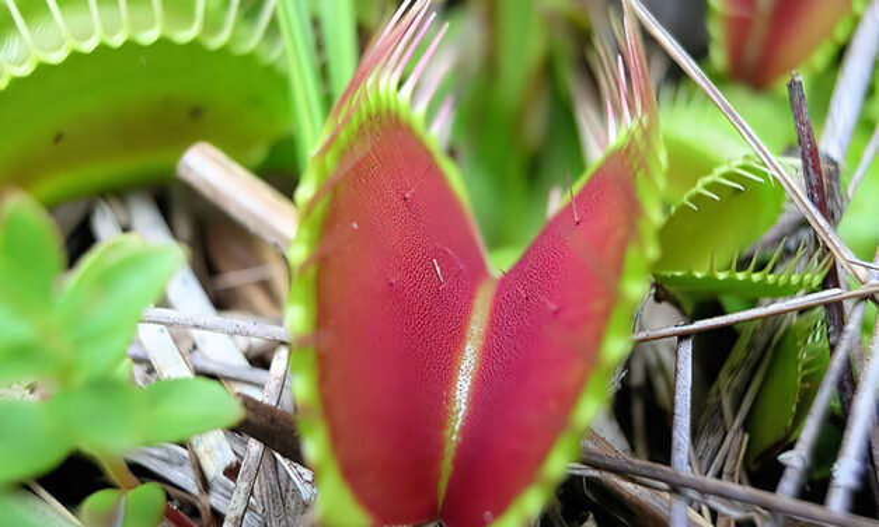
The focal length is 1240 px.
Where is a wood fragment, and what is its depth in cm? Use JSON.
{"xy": [827, 210], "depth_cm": 8.7}
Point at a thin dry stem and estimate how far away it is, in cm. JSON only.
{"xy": [240, 194], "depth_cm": 10.0}
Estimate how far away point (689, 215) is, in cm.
8.6
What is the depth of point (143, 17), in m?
0.097
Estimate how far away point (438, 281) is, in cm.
7.7
